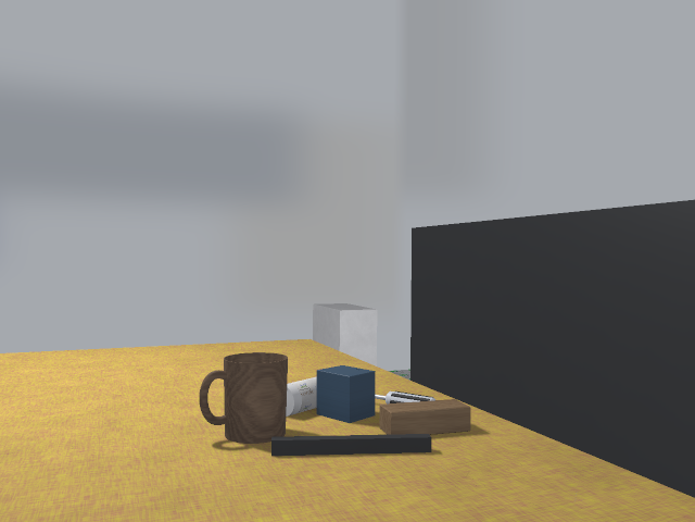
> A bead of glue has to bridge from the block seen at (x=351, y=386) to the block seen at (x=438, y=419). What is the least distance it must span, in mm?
43
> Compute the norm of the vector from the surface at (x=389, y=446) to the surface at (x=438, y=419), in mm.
97
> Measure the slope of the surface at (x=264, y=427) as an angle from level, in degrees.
88
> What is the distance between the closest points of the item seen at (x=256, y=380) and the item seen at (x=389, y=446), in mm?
33
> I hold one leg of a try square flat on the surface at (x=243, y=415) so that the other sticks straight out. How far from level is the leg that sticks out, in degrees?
2
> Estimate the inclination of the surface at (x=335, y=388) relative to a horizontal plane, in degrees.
90
